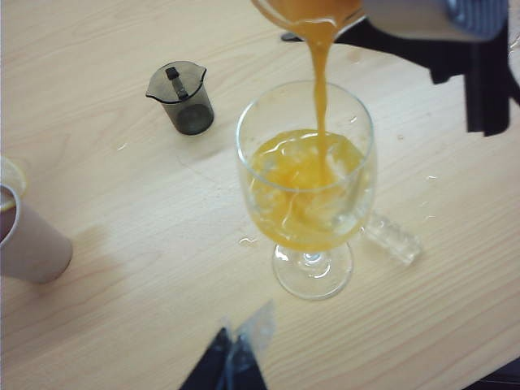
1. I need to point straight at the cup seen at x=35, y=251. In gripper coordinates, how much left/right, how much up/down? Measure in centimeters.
left: 19.9, down: 12.5
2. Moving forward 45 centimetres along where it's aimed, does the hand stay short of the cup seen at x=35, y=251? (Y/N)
N
